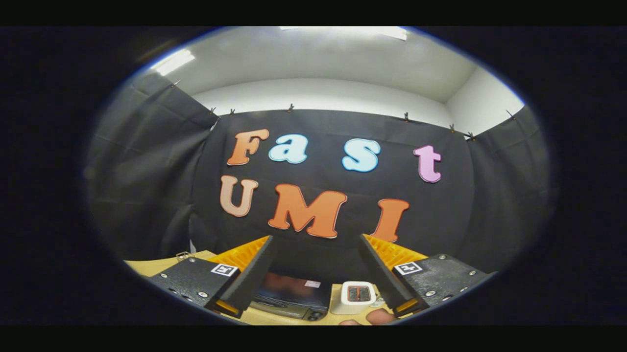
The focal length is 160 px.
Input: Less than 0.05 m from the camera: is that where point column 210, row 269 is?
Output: no
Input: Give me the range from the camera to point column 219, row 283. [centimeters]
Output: The camera is 5.5 cm from point column 219, row 283.
